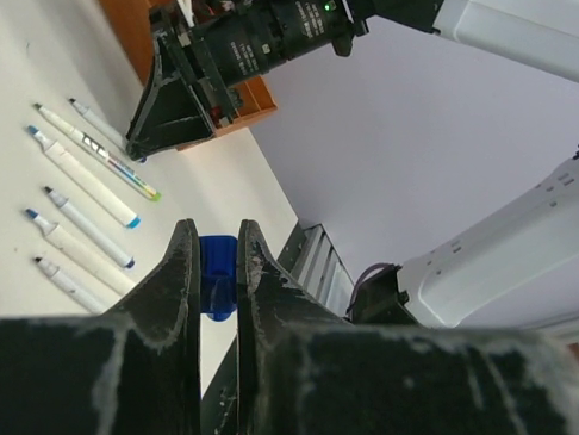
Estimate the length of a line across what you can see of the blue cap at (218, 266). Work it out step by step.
True size ≈ 2.5 cm
Opposite edges: (218, 235), (218, 321)
Apparent size = 321 - 235 = 86 px
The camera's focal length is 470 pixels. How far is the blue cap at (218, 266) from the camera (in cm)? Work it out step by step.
Distance from the camera = focal length · true size / apparent size = 470 · 2.5 / 86 = 13.7 cm
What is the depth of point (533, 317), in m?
0.72
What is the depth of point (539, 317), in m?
0.72
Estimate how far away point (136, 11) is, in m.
0.48
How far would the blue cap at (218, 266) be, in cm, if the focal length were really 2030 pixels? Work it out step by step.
Distance from the camera = focal length · true size / apparent size = 2030 · 2.5 / 86 = 59.0 cm
